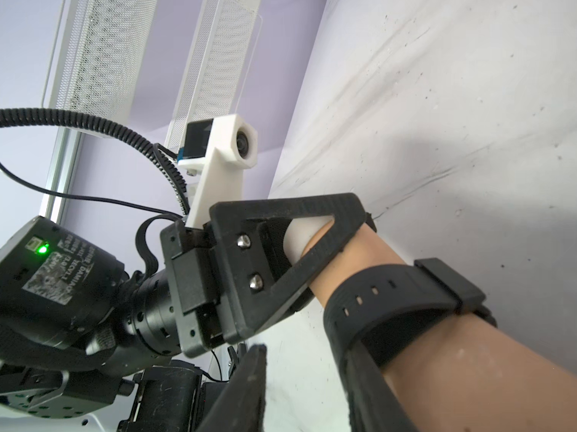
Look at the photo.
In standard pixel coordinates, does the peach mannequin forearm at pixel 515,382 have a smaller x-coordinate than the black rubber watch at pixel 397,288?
no
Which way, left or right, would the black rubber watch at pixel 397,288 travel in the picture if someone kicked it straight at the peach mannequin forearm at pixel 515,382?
right
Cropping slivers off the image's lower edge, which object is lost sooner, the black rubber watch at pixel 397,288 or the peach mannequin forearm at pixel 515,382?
the peach mannequin forearm
